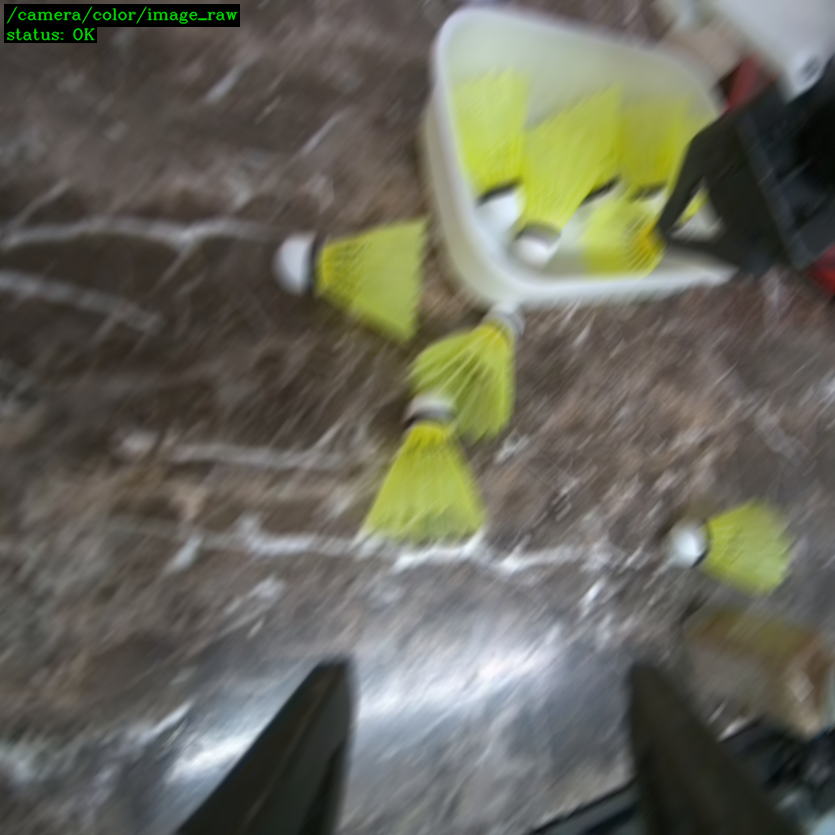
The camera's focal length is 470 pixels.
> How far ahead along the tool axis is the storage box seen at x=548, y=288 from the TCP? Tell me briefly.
206 mm along the approach axis.
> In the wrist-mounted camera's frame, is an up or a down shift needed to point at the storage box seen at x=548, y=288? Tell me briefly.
In the picture, up.
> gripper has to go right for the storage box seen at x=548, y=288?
Yes.
